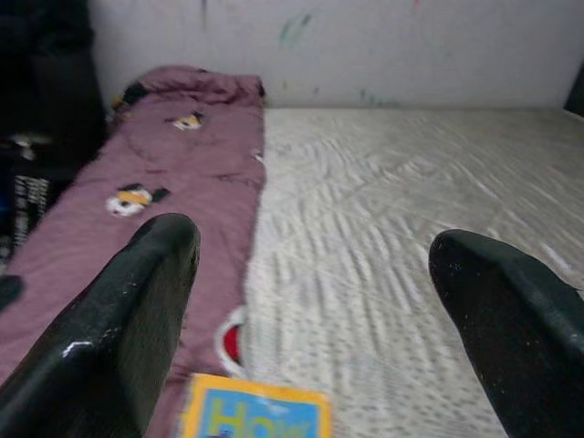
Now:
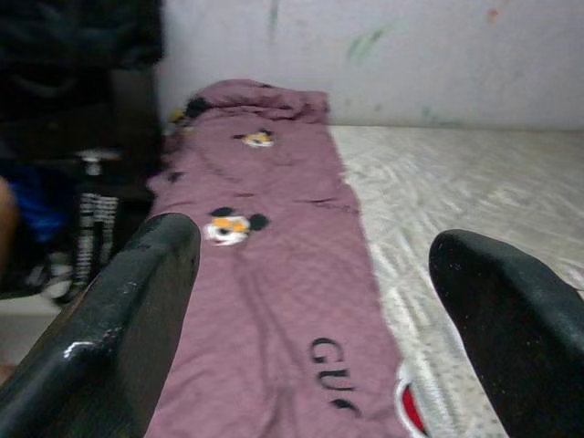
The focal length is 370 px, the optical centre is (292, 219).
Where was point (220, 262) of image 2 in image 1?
[112, 229]
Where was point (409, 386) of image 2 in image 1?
[239, 326]
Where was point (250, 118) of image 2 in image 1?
[186, 102]
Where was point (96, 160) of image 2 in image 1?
[27, 144]
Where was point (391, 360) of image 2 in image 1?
[228, 305]
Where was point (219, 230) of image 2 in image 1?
[120, 202]
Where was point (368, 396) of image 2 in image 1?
[193, 332]
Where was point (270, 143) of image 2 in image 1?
[198, 125]
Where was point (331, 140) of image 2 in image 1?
[261, 122]
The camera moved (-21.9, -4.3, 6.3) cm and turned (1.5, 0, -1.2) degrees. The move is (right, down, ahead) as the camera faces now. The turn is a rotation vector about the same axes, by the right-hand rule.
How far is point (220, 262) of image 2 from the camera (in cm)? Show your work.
Same point in image 1: (112, 229)
Lens distortion: small
Without the rotation = (112, 229) rotated by (-1.5, 0, 1.2) degrees = (112, 235)
Shift in x = 112 - 220 = -108 px
Pixels from centre = 112 - 292 = -180 px
Depth = (focal length · move right - pixels from centre · move ahead) / shift = (370 · (-21.9) - (-180) · 6.3) / (-108) = (-8103 - (-1134)) / (-108) = -6969 / (-108) = 64.5 cm
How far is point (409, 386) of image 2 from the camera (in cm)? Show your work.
Same point in image 1: (239, 326)
Lens distortion: small
Without the rotation = (239, 326) rotated by (-1.5, 0, 1.2) degrees = (236, 335)
Shift in x = 236 - 409 = -173 px
Pixels from centre = 236 - 292 = -56 px
Depth = (focal length · move right - pixels from centre · move ahead) / shift = (370 · (-21.9) - (-56) · 6.3) / (-173) = (-8103 - (-352.8)) / (-173) = -7750.2 / (-173) = 44.8 cm
